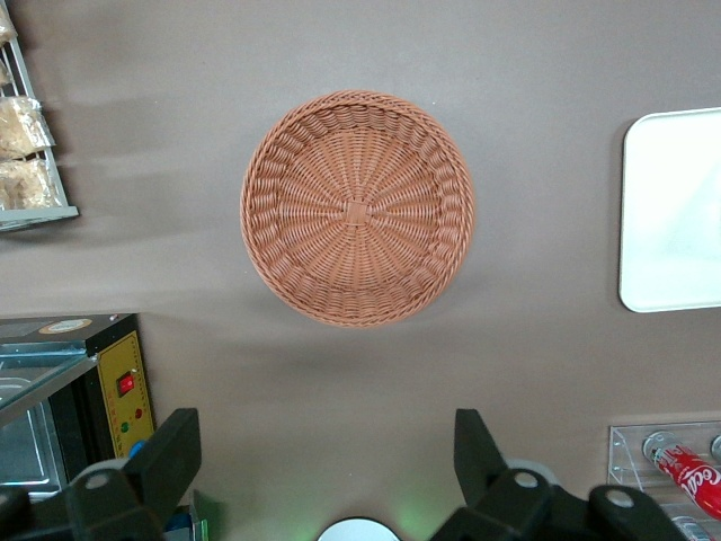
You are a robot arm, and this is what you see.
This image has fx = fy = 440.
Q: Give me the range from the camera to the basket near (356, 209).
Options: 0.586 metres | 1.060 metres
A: 0.586 metres
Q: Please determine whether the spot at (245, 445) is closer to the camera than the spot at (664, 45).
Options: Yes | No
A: No
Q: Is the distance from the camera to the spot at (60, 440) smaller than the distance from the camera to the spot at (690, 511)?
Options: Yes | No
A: Yes
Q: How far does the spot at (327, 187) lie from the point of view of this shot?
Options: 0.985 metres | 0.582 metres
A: 0.582 metres
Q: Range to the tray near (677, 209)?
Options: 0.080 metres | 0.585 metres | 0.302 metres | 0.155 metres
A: 0.585 metres
